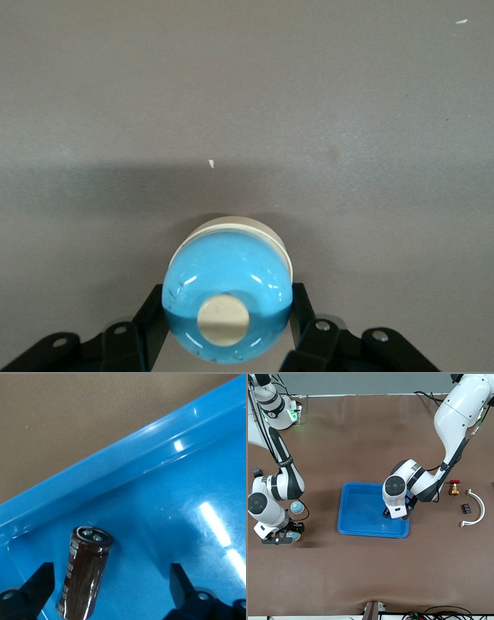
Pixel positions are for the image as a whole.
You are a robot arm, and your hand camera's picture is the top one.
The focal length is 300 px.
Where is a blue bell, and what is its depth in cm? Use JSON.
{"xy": [229, 298], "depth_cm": 11.0}
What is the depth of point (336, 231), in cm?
17.8
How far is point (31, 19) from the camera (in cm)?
17.2
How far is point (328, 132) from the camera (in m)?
0.17
